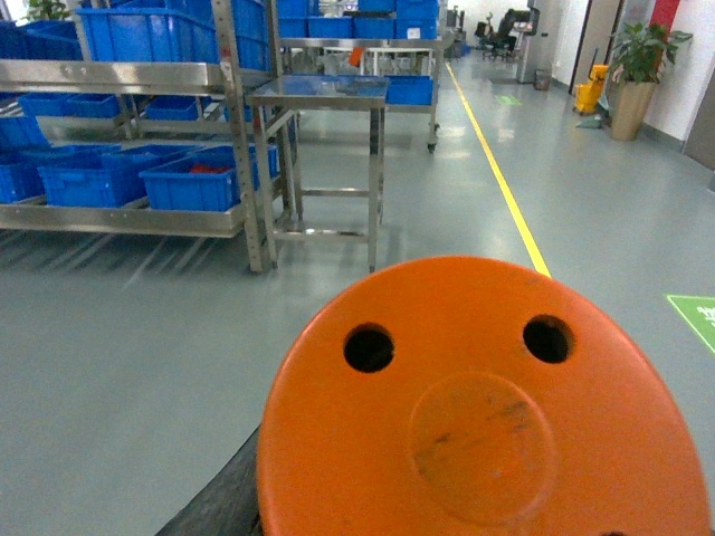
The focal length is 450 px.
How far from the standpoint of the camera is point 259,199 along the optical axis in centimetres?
216.1

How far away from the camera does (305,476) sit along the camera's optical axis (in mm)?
69

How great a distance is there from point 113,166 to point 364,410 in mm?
2556

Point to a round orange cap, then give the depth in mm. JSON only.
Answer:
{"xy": [480, 413], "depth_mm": 74}

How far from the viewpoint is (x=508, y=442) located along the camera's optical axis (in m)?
0.07

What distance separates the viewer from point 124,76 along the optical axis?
1535 mm

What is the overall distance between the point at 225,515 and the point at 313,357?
2.9 cm

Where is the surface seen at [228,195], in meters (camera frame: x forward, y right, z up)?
(1.834, -0.556, 0.340)

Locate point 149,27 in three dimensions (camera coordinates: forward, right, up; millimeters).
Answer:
(1475, -713, 836)

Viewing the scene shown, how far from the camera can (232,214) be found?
1.83m

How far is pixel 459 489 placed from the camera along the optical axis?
6.9 cm

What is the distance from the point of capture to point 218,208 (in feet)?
5.99

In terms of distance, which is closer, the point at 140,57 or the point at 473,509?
the point at 473,509

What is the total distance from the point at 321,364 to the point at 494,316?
0.03 m

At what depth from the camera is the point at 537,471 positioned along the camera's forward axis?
0.07 m

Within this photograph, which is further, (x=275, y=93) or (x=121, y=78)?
(x=275, y=93)

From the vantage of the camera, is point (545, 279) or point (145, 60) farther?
point (145, 60)

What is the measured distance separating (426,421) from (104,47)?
1878 millimetres
